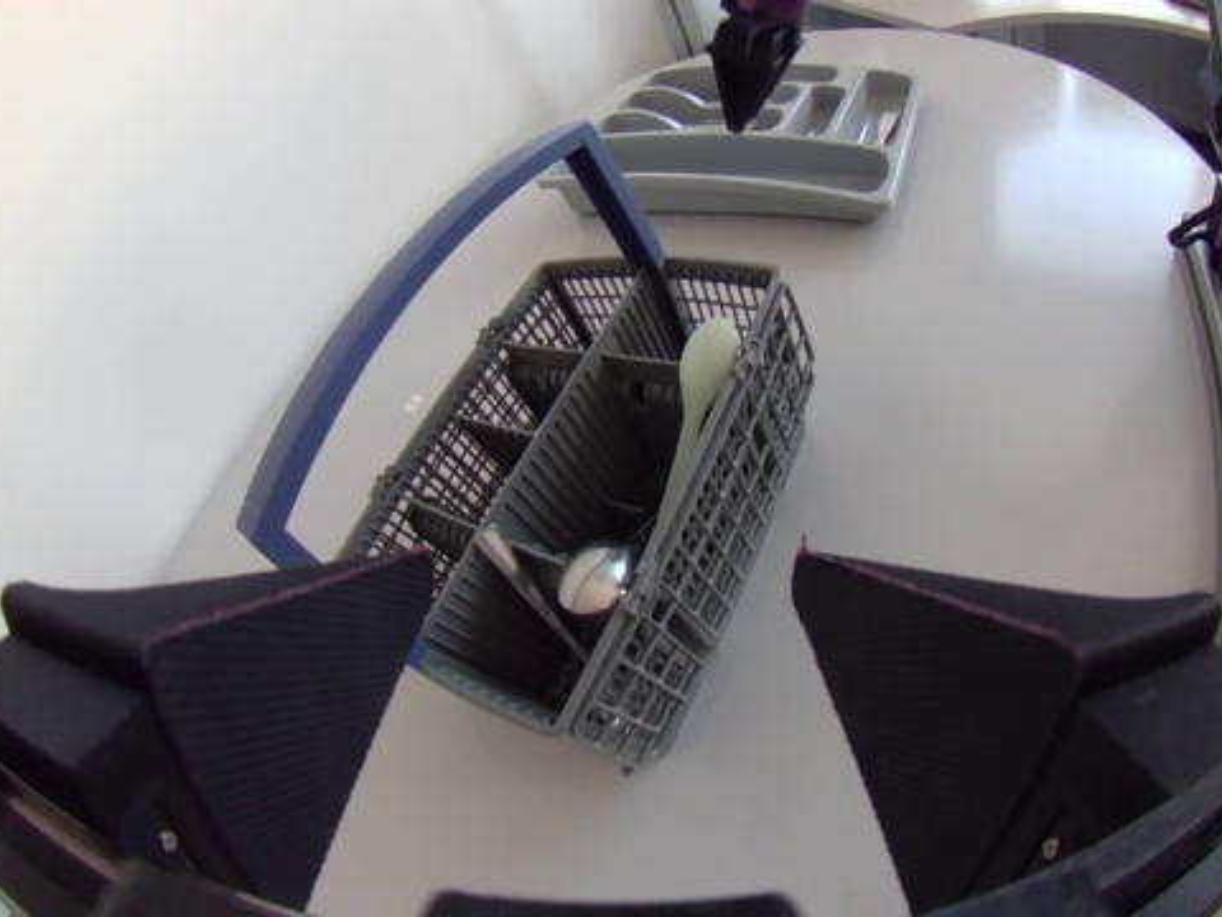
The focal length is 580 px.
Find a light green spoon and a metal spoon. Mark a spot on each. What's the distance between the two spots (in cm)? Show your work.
Light green spoon: pixel (706, 383), depth ≈ 24.2 cm
Metal spoon: pixel (581, 574), depth ≈ 20.4 cm
Gap across the image ≈ 8.8 cm
Depth gap = 24.2 - 20.4 = 3.8 cm
Straight-line distance = √(gap across the image² + depth gap²) = √(8.8² + 3.8²) = 9.6 cm
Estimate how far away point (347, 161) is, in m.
0.66
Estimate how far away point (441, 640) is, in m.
0.21
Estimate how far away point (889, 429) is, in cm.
31.2
